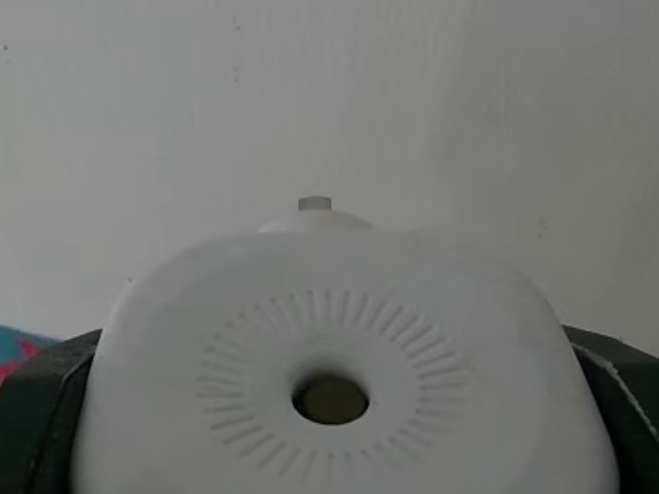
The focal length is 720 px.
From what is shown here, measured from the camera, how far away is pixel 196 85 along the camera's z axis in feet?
0.618

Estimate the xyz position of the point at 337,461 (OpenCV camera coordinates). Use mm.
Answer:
(1, 21, 68)

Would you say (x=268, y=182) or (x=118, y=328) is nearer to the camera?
(x=118, y=328)

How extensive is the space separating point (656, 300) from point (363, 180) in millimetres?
96

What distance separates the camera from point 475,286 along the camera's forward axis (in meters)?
0.085

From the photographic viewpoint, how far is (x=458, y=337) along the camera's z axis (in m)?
0.080

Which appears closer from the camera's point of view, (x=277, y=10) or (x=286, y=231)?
(x=286, y=231)

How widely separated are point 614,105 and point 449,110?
3.9 cm

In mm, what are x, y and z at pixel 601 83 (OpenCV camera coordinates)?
(64, -39, 178)

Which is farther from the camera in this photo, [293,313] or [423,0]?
[423,0]

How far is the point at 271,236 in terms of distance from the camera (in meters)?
0.089

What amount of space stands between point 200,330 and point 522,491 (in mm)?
36

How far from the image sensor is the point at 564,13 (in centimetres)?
16.8

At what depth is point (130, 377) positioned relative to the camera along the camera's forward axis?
2.89 inches

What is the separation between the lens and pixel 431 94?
0.184 meters

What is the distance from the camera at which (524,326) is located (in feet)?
0.267

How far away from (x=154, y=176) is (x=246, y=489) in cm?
15.8
